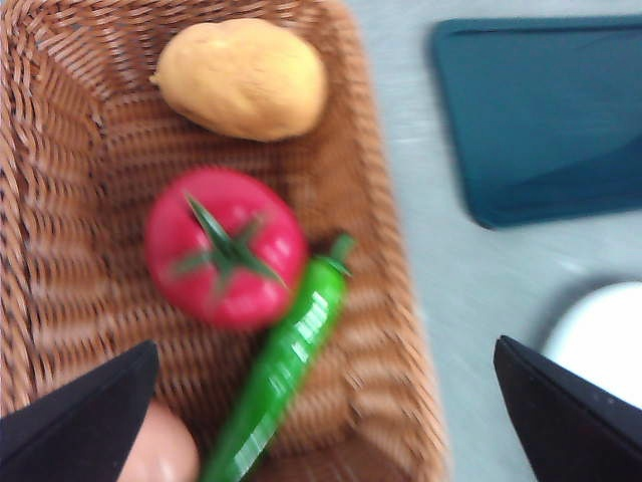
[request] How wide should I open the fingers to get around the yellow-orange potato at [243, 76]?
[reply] roughly 6.6cm
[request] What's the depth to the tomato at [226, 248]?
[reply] roughly 21.5cm
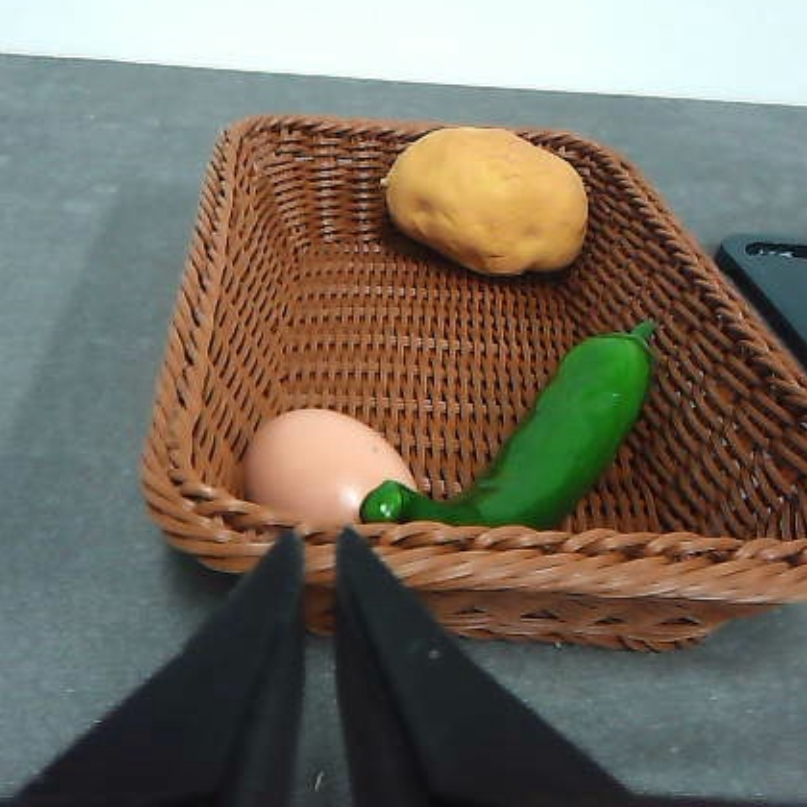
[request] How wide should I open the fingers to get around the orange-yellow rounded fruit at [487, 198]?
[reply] roughly 6.4cm
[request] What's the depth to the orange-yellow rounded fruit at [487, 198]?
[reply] roughly 37.7cm
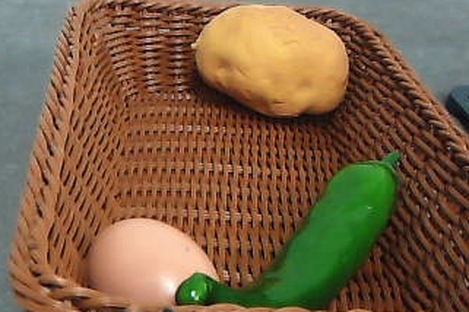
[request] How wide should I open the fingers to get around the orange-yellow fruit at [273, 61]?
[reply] roughly 6.3cm
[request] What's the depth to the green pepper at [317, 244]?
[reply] roughly 27.2cm
